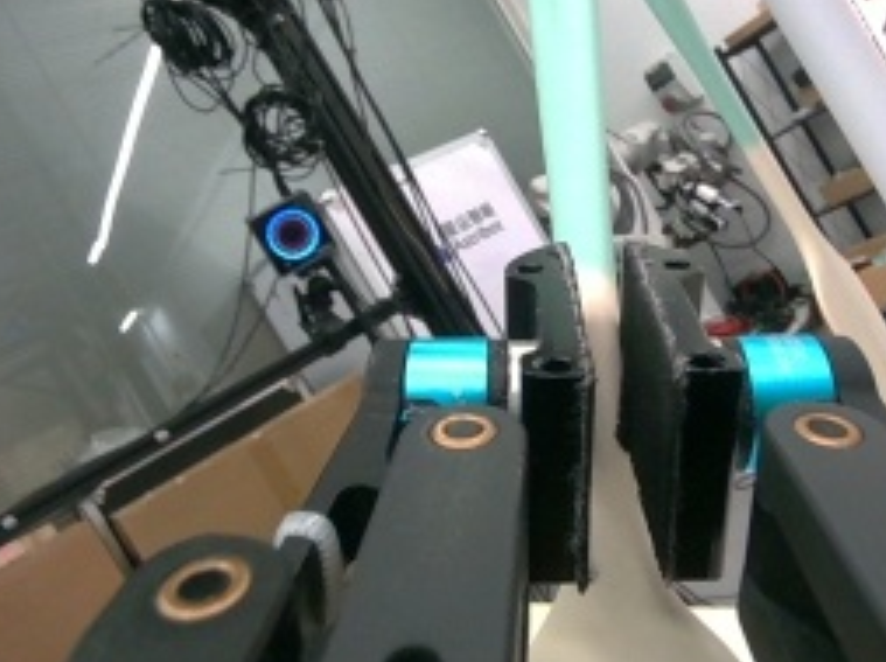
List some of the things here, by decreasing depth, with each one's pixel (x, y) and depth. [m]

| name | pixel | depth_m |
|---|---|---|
| cardboard box | [845, 187] | 3.039 |
| white sign | [478, 215] | 2.592 |
| cardboard box | [250, 485] | 2.034 |

